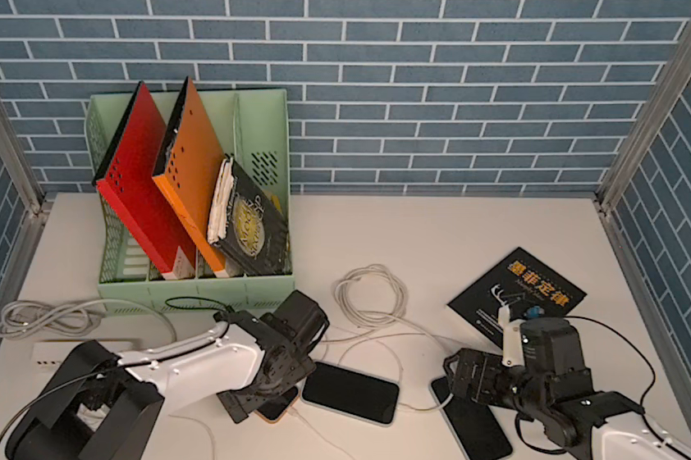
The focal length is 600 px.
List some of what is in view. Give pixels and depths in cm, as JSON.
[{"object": "phone with mint case", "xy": [363, 393], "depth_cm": 95.1}, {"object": "red folder", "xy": [125, 173], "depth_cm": 86.4}, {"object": "black book in organizer", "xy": [247, 222], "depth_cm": 98.5}, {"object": "mint green file organizer", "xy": [252, 128], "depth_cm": 106.8}, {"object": "grey power strip cord", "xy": [19, 317], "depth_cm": 101.6}, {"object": "orange folder", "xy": [190, 161], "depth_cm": 95.7}]
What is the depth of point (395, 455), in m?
0.918
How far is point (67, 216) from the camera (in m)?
1.236
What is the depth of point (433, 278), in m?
1.095
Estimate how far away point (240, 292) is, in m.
1.018
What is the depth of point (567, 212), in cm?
124.0
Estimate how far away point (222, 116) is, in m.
1.045
